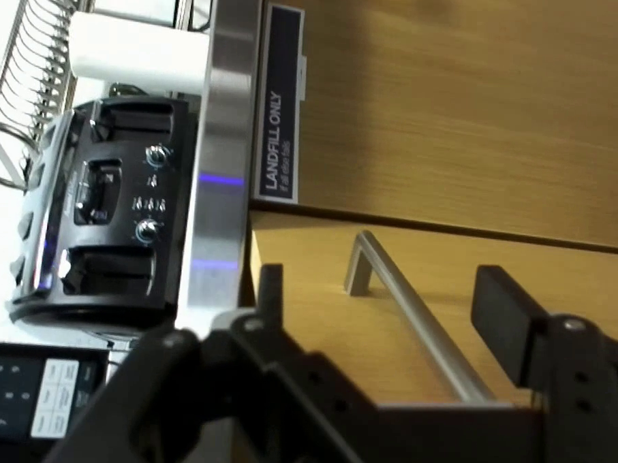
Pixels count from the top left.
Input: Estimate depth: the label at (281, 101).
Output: 0.403m
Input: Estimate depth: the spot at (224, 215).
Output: 0.331m
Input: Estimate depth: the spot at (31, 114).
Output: 0.935m
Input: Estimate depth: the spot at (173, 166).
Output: 0.574m
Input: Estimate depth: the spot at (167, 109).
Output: 0.609m
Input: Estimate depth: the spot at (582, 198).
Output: 0.451m
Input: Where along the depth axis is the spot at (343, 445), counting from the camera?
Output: 0.075m
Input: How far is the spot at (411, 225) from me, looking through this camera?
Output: 0.397m
